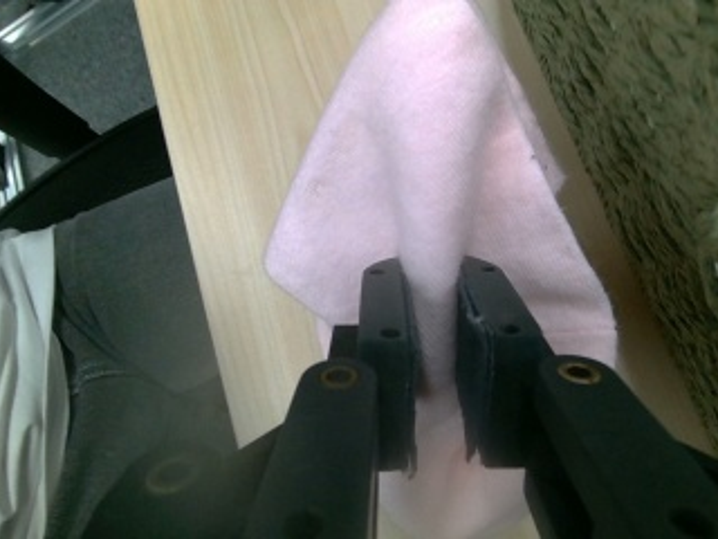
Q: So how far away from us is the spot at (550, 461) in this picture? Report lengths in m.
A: That's 0.068 m.
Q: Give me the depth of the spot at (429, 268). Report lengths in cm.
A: 10.4 cm or so.
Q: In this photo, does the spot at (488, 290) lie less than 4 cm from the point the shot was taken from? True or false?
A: False.
